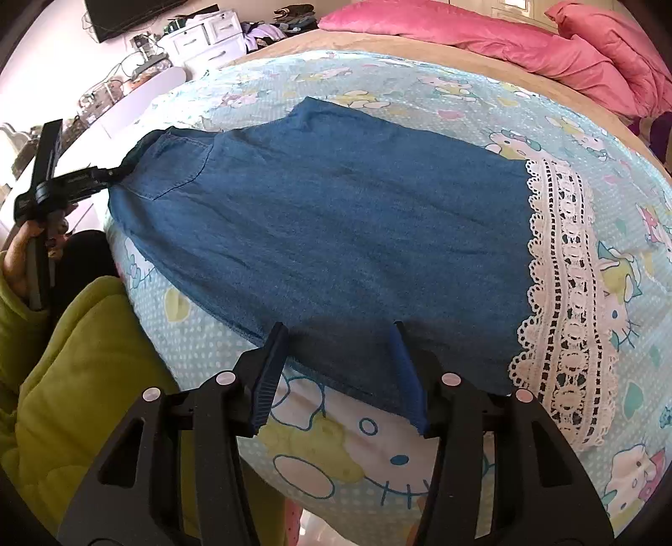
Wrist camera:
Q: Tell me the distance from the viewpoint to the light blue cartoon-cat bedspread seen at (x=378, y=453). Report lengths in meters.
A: About 0.094 meters
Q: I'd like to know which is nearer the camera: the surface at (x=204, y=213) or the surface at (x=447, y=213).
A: The surface at (x=447, y=213)
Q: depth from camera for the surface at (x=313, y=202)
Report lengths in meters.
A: About 0.176 meters
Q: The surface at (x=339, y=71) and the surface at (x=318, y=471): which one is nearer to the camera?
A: The surface at (x=318, y=471)
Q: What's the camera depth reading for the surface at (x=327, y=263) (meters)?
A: About 0.147 meters
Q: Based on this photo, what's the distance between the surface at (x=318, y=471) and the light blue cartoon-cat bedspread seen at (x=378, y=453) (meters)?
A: About 0.031 meters
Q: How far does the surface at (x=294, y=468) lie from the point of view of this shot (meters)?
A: About 0.100 meters
